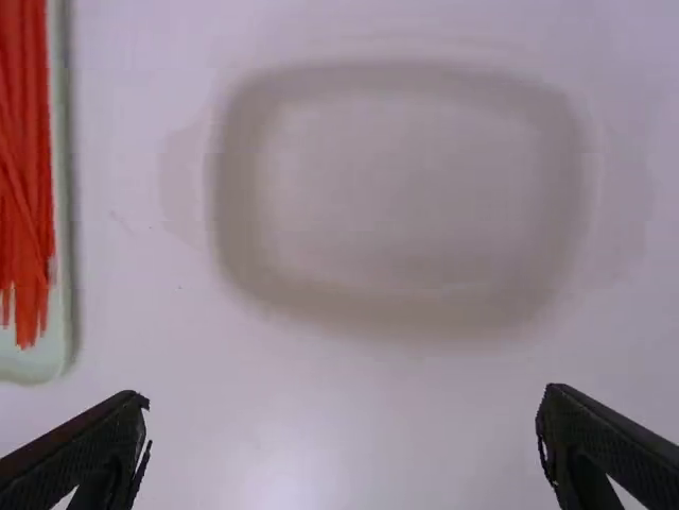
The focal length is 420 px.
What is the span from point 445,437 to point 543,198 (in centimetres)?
16.0

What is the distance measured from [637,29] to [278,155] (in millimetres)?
198

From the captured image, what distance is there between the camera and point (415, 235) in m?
0.243

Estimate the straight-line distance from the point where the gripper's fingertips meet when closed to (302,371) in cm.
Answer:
18.4

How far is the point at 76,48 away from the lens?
0.252 meters

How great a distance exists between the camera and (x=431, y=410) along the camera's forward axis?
0.872 feet

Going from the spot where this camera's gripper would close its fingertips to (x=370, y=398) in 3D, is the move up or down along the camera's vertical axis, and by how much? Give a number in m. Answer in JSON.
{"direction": "down", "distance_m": 0.055}

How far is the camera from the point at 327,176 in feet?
0.800

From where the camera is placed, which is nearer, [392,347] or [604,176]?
[604,176]

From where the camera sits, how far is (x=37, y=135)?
25.9 centimetres

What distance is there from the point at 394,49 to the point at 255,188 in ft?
0.365

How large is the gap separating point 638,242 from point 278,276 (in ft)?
0.680

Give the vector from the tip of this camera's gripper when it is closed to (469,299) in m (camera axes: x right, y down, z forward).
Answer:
(0.075, -0.012, 0.151)

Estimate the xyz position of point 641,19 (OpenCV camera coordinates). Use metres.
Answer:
(0.151, -0.121, 0.207)

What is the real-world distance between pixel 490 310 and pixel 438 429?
8.7cm

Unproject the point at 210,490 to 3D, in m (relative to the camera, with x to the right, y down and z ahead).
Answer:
(-0.096, 0.170, 0.304)

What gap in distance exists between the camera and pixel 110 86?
25.4 cm

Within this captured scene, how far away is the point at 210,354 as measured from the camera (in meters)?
0.281

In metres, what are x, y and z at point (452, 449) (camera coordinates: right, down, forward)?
(0.073, 0.124, 0.269)

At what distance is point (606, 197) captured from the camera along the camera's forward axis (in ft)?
0.736

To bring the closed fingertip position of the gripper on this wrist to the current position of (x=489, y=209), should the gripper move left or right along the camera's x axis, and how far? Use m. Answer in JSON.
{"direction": "right", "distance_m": 0.083}

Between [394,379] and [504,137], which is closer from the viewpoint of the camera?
[504,137]

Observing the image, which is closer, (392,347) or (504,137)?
(504,137)

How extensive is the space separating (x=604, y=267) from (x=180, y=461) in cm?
31.1

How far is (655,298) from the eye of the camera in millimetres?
232
